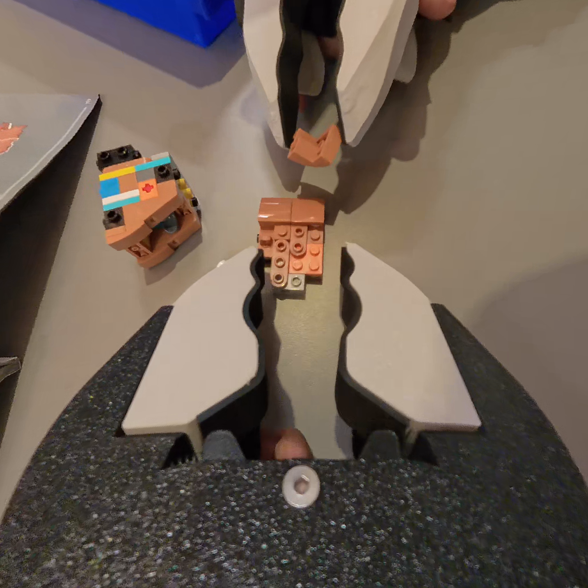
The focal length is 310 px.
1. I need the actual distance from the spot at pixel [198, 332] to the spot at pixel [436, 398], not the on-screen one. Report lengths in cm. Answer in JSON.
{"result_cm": 6}
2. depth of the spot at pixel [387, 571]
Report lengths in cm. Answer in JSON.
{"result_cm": 4}
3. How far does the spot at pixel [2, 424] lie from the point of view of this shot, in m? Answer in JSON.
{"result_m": 0.15}
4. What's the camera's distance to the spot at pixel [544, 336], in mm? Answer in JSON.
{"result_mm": 145}
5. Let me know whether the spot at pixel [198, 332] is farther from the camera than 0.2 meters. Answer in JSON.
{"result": false}
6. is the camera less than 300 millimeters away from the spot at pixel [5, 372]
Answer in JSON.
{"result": true}
